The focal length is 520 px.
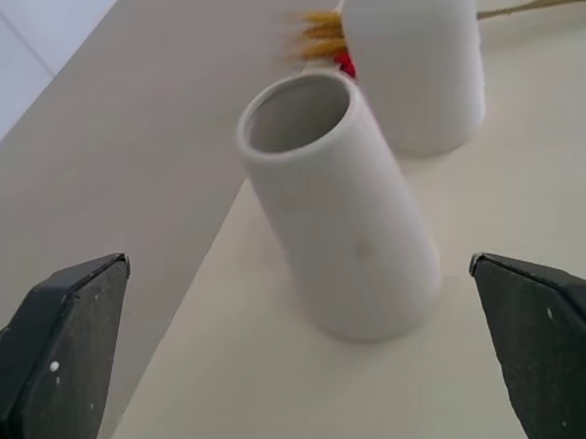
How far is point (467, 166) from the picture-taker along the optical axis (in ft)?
1.165

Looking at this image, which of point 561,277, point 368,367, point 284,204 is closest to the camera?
point 561,277

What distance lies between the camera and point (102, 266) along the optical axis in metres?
0.091

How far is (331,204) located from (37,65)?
0.628m

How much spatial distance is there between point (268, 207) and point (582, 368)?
0.574ft

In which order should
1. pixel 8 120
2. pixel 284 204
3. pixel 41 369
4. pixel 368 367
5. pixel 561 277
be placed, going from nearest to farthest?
pixel 41 369
pixel 561 277
pixel 284 204
pixel 368 367
pixel 8 120

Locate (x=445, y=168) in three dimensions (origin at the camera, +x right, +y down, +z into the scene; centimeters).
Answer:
(10.2, -3.5, 36.2)

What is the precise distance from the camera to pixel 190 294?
0.369m

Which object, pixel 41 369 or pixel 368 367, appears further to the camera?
pixel 368 367

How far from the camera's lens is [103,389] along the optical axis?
8.5 cm

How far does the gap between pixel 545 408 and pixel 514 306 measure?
0.055 feet

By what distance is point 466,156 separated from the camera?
36.1 cm

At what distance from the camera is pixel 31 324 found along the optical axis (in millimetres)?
67

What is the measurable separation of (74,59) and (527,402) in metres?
0.778

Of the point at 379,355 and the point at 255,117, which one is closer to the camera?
the point at 255,117

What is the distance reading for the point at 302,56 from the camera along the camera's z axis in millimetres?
467

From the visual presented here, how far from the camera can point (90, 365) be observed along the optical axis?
7.7 cm

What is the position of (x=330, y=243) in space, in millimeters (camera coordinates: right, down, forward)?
(17, 11, 244)

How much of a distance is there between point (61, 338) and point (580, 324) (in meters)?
0.069

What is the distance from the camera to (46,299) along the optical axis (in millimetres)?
73

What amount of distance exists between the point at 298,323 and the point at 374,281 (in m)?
0.076

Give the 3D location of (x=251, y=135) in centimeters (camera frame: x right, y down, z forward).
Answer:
(-1.9, -3.7, 23.2)

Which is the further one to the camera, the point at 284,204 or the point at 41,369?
the point at 284,204
